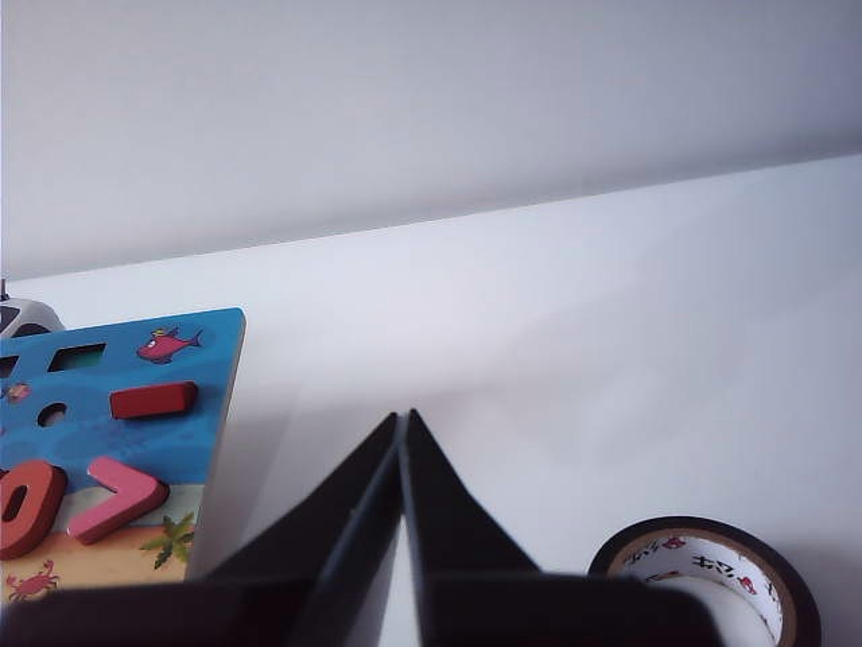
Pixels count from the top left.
- the tape roll at 707,580 depth along approach from fingertips: 3.1 centimetres.
- lateral and vertical TCP move to the tape roll at 707,580: Right by 9.5 centimetres and down by 8.0 centimetres.
